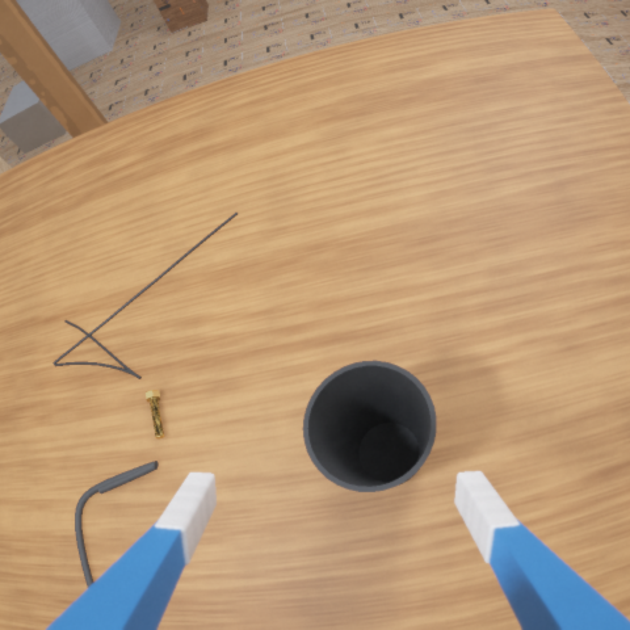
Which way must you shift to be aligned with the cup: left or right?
right

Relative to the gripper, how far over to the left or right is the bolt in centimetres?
15.0 to the left

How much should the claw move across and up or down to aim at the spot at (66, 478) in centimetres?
24.8 to the left, 12.7 down

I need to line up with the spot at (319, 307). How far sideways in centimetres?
1.0 to the left

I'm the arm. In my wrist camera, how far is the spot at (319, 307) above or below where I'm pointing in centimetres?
3.1 up

